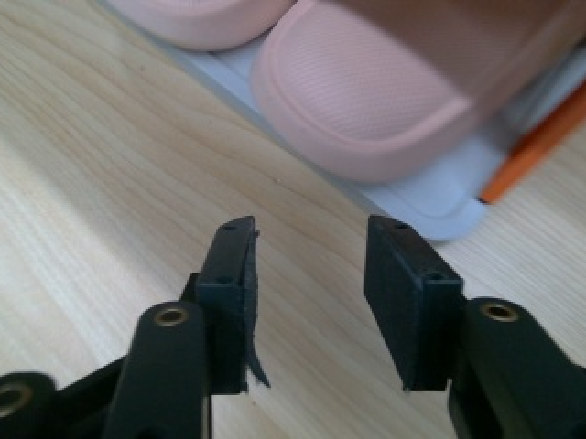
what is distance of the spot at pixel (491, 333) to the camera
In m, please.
0.066

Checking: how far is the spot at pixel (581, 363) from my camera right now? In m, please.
0.172

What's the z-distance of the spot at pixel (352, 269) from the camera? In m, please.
0.176

